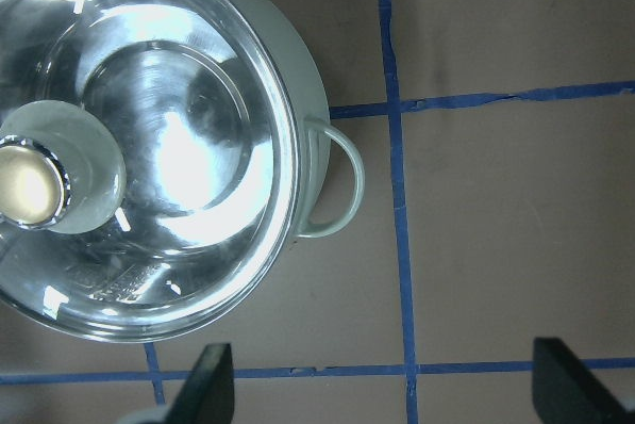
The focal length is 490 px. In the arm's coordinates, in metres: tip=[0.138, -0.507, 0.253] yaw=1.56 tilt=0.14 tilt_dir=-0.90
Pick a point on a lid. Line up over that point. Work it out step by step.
Lid: pixel (182, 130)
Going straight down, the gripper lands at: (390, 188)
Gap right in the image ~ -0.147 m
Gap up in the image ~ 0.054 m
Image right, in the arm's axes = (cos(yaw), sin(yaw)) = (cos(1.56), sin(1.56)) = (0.011, 1.000)
Image up, in the arm's axes = (-sin(yaw), cos(yaw)) = (-1.000, 0.011)
Move = gap right * image right + gap up * image up = -0.147 * (0.011, 1.000) + 0.054 * (-1.000, 0.011) = (-0.056, -0.146) m
Goal = tip + move = (0.138, -0.507) + (-0.056, -0.146) = (0.082, -0.653) m
Length of the move = sqrt((-0.056)**2 + (-0.146)**2) = 0.156 m
Lined up before the move (within 0.02 m)? 0.156 >= 0.02, so no
